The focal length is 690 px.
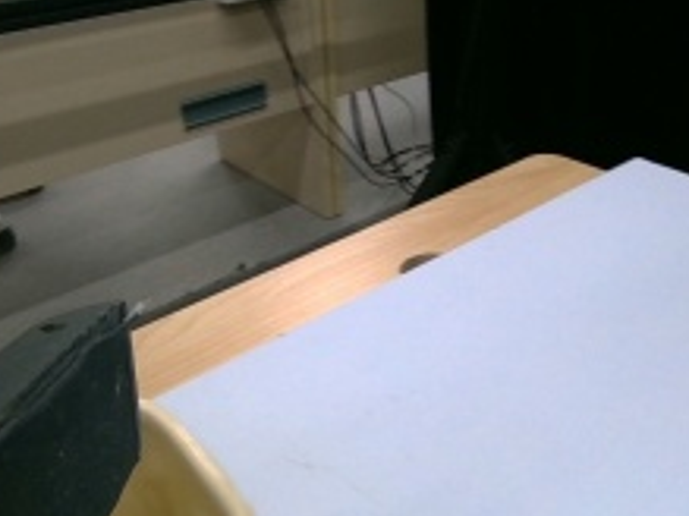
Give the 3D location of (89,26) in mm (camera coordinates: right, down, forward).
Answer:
(-471, -428, 1300)

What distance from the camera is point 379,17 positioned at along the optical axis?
1710 mm

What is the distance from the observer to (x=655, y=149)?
1.316 metres

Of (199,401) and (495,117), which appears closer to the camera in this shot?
(199,401)

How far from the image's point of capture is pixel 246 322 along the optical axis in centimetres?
47.4

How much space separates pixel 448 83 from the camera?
5.023ft

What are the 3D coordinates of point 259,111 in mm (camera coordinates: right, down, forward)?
(-195, -338, 1610)

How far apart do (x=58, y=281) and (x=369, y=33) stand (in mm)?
963

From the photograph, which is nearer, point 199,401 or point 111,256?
point 199,401

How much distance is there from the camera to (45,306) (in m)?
1.544

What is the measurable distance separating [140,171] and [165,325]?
178.7 centimetres

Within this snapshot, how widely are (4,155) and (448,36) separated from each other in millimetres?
918

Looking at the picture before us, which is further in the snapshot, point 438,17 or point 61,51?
point 438,17

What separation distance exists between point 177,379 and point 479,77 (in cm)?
122.0

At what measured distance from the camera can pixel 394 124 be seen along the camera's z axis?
6.519 ft

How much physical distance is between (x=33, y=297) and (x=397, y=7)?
1119 mm

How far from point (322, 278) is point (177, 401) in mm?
169

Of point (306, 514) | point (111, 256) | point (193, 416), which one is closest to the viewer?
point (306, 514)

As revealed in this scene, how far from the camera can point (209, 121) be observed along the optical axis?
1542 mm

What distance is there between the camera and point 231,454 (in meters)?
0.344

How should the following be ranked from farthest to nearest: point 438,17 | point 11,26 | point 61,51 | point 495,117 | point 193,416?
point 495,117
point 438,17
point 61,51
point 11,26
point 193,416

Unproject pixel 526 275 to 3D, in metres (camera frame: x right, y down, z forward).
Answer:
(0.127, 0.012, 0.472)

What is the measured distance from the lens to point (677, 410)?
1.157 ft
